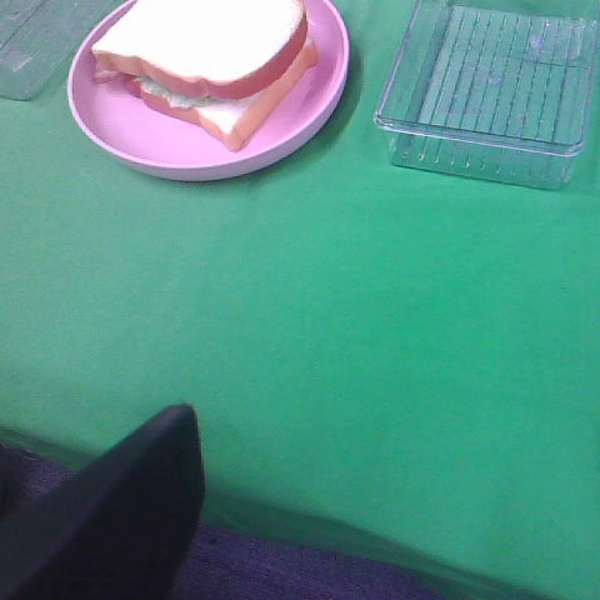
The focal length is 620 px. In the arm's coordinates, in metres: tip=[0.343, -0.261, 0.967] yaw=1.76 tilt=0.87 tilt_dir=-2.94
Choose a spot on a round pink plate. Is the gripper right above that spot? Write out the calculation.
Round pink plate: pixel (130, 139)
Going straight down, the gripper lands at: (385, 558)
Offset right in the picture ≈ -0.176 m
Offset up in the picture ≈ 0.266 m
Picture right, in the arm's axes = (cos(yaw), sin(yaw)) = (cos(1.76), sin(1.76)) = (-0.188, 0.982)
Picture up, in the arm's axes = (-sin(yaw), cos(yaw)) = (-0.982, -0.188)
Move = offset right · picture right + offset up · picture up = -0.176 · (-0.188, 0.982) + 0.266 · (-0.982, -0.188) = (-0.228, -0.223) m
Target = tip + move = (0.343, -0.261) + (-0.228, -0.223) = (0.115, -0.484) m
Length of the move = √((-0.228)² + (-0.223)²) = 0.319 m
Lined up (within 0.02 m)? 0.319 ≥ 0.02, so no
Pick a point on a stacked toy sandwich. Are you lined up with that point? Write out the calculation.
Stacked toy sandwich: pixel (205, 64)
Going straight down, the gripper lands at: (385, 558)
Offset right in the picture ≈ -0.126 m
Offset up in the picture ≈ 0.316 m
Picture right, in the arm's axes = (cos(yaw), sin(yaw)) = (cos(1.76), sin(1.76)) = (-0.188, 0.982)
Picture up, in the arm's axes = (-sin(yaw), cos(yaw)) = (-0.982, -0.188)
Move = offset right · picture right + offset up · picture up = -0.126 · (-0.188, 0.982) + 0.316 · (-0.982, -0.188) = (-0.287, -0.183) m
Target = tip + move = (0.343, -0.261) + (-0.287, -0.183) = (0.056, -0.444) m
Length of the move = √((-0.287)² + (-0.183)²) = 0.340 m
Lined up (within 0.02 m)? 0.340 ≥ 0.02, so no
